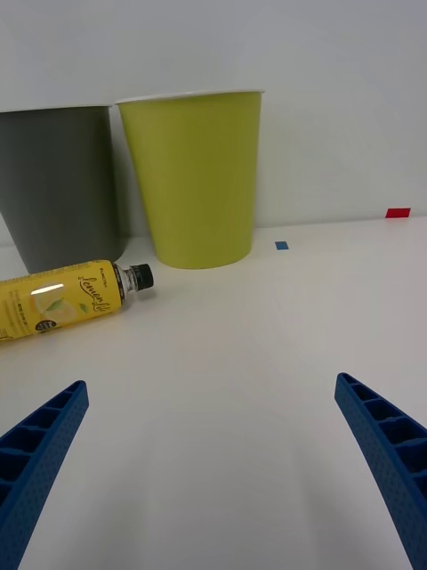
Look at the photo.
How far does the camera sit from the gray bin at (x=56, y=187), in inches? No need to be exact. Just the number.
18
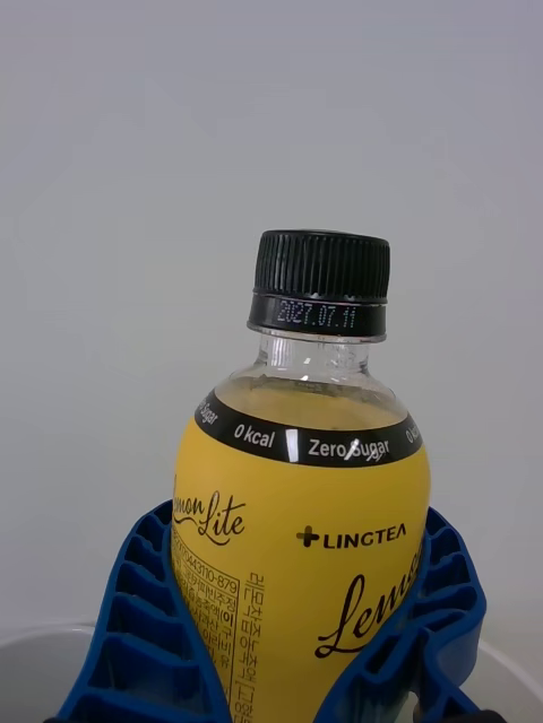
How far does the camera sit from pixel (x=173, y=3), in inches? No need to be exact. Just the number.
10
